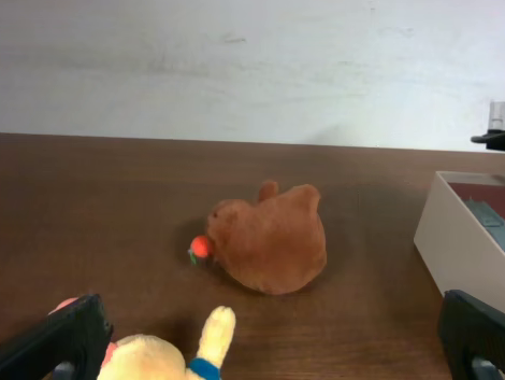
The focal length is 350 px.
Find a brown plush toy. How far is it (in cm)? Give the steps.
Pixel: (265, 241)
Endpoints: (221, 202), (325, 263)
Apparent size = √((325 − 221)² + (263 − 202)²) = 121 px
True size ≈ 11.0 cm
Depth = focal length × true size ÷ apparent size = 350 × 11.0 ÷ 121 = 31.8 cm
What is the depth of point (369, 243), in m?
0.398
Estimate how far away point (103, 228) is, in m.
0.391
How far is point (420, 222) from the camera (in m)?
0.388
